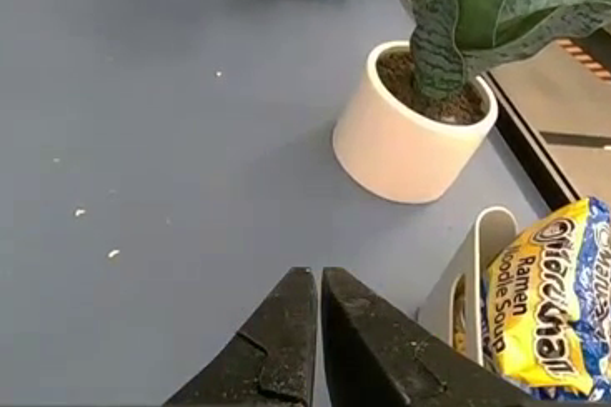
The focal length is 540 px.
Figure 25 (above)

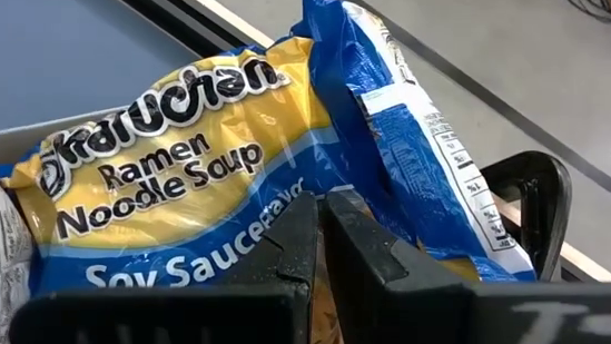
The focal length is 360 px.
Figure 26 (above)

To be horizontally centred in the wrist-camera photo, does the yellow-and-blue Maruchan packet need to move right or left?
right

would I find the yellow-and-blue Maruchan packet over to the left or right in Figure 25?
right

